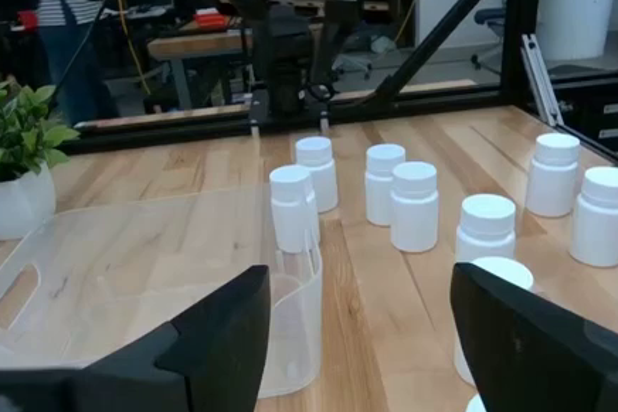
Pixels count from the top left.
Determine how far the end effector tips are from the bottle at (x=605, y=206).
about 29.8cm
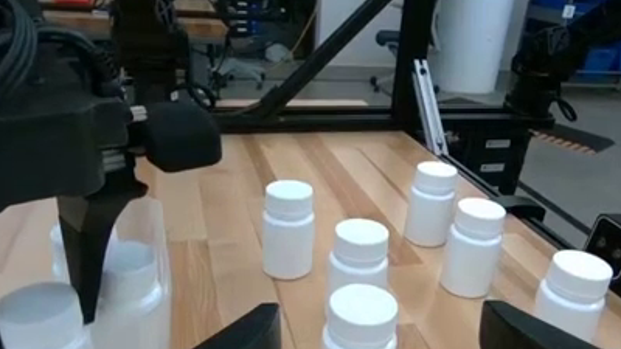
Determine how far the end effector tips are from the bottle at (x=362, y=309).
about 14.6cm
